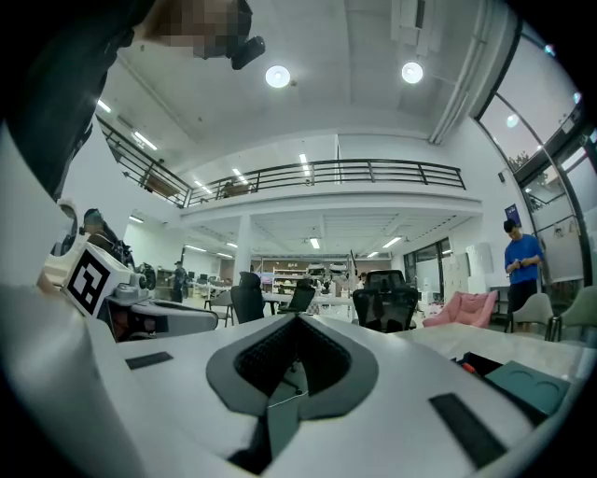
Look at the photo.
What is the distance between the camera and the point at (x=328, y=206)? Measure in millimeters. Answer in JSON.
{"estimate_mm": 2426}
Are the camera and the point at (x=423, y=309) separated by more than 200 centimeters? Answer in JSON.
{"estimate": true}
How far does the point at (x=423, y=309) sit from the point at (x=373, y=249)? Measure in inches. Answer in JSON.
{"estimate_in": 109.7}
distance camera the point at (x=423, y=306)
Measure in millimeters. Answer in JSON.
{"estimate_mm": 3480}
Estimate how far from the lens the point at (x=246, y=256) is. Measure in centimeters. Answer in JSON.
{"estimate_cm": 260.0}
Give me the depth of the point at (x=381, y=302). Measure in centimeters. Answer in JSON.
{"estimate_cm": 95.6}
